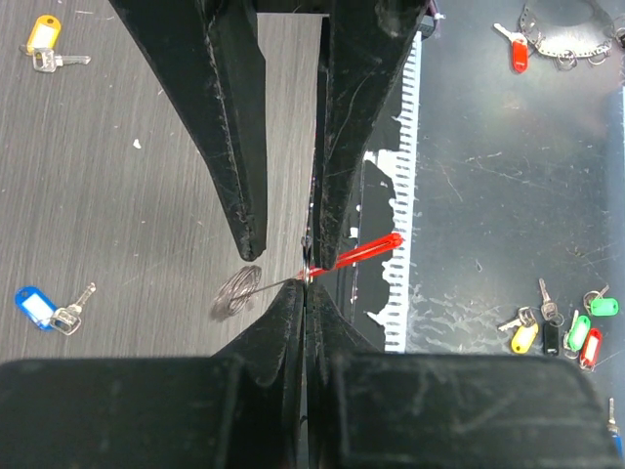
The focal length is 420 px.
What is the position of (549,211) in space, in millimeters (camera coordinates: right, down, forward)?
(317, -31, 564)

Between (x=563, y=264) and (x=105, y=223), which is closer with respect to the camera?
(x=105, y=223)

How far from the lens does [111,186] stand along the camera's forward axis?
1.402 ft

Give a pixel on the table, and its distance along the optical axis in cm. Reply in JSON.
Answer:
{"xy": [91, 177], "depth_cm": 42.3}

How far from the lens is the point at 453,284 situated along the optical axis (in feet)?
1.675

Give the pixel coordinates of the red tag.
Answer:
[371,248]

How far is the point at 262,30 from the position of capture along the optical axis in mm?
495

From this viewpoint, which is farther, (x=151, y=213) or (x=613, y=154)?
(x=613, y=154)

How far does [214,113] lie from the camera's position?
95 millimetres

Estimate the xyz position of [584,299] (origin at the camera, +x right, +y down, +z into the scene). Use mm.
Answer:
(361, 86, 558)

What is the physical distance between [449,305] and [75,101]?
1.543 ft

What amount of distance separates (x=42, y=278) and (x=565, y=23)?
0.753 metres

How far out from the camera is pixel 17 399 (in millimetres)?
32

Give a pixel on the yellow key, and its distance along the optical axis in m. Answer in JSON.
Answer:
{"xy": [44, 37], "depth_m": 0.426}

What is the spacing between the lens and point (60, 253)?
40.6 cm

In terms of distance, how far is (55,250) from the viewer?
0.405 m

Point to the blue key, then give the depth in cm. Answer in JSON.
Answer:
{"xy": [43, 306], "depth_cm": 39.2}

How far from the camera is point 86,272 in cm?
41.0

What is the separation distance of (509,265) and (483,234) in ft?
0.169

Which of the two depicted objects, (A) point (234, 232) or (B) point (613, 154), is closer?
(A) point (234, 232)

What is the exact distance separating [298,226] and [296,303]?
357mm
